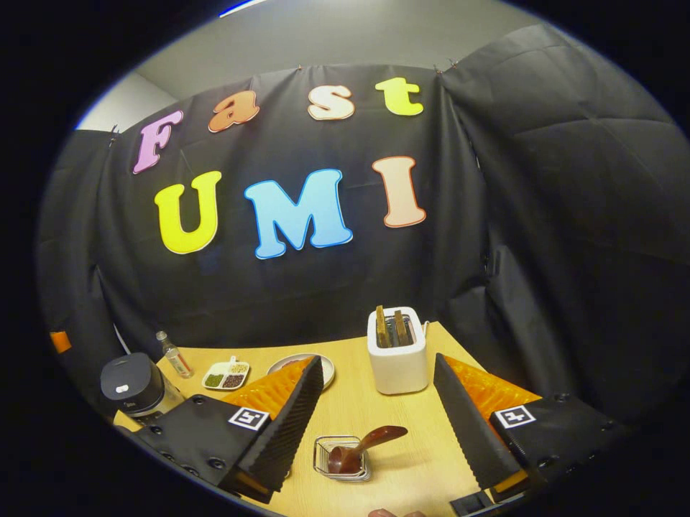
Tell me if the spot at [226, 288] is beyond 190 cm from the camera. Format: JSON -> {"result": false}
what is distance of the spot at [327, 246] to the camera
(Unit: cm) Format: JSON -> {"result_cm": 80.4}
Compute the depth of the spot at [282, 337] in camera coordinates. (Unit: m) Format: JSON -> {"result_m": 0.831}
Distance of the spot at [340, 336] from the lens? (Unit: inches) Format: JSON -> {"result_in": 33.3}
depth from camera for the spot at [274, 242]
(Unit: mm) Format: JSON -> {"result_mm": 785}
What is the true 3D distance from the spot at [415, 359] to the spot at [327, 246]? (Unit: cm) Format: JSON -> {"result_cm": 52.2}
